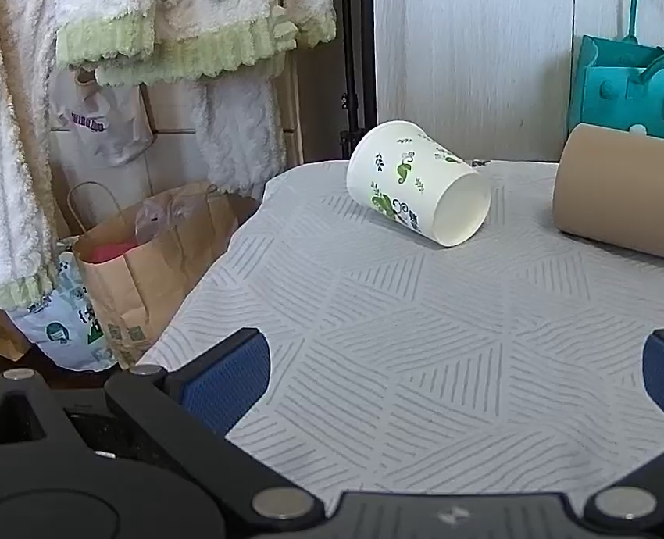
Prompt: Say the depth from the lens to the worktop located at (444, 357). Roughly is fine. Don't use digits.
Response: Twenty-eight centimetres.

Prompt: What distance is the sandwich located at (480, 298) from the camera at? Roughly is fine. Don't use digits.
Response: No sandwich in view.

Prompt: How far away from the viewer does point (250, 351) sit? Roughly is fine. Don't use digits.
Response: Thirteen centimetres.

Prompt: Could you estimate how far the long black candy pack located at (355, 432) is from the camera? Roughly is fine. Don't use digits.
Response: No long black candy pack in view.

